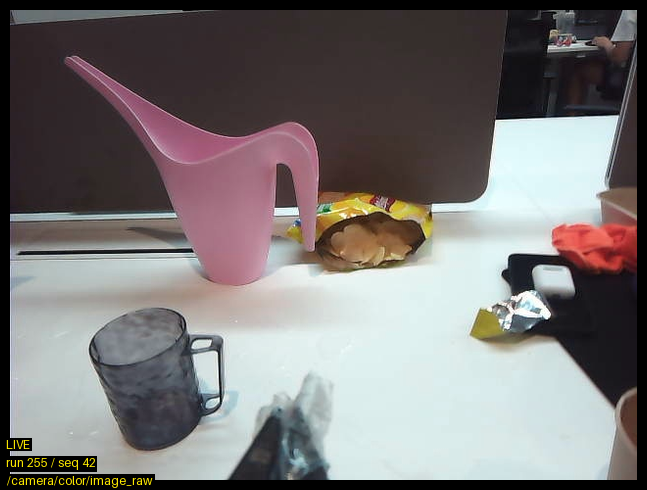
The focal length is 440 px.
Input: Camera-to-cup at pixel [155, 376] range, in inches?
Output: 14 in.
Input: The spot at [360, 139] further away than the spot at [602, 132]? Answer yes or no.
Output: No.
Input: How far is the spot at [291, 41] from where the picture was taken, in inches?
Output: Its depth is about 27 in.
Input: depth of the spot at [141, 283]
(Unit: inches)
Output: It's roughly 25 in from the lens.
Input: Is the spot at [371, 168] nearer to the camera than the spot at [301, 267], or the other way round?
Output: The spot at [301, 267] is nearer the lens.
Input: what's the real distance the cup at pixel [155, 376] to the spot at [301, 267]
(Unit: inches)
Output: Somewhere around 13 in.
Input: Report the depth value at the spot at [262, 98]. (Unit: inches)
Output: Approximately 29 in.
